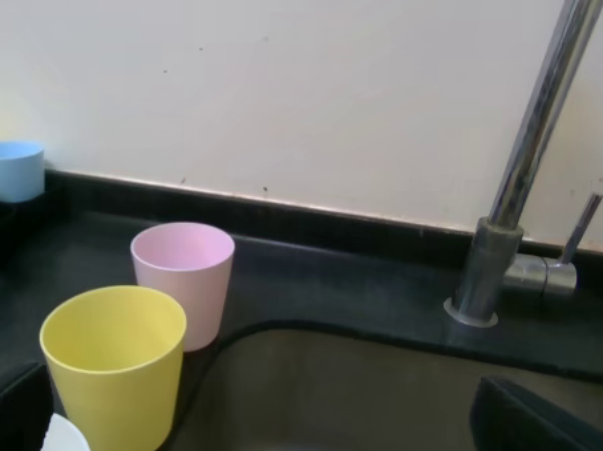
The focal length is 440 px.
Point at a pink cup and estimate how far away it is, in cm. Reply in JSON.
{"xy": [181, 250], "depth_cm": 35.2}
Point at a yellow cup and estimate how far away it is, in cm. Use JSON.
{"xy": [113, 332], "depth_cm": 27.2}
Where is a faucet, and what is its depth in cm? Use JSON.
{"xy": [497, 267], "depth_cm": 37.6}
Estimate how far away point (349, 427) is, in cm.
34.5
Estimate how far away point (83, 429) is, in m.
0.24
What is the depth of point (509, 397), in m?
0.08
